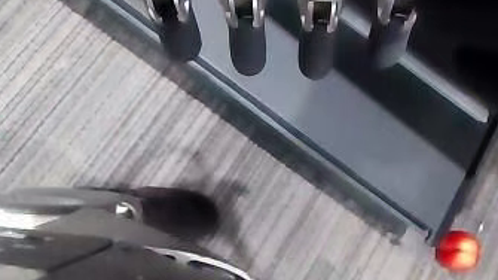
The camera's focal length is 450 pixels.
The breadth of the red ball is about 6.2 cm.
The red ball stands 4.2 cm high.
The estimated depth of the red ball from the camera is 64.9 cm.
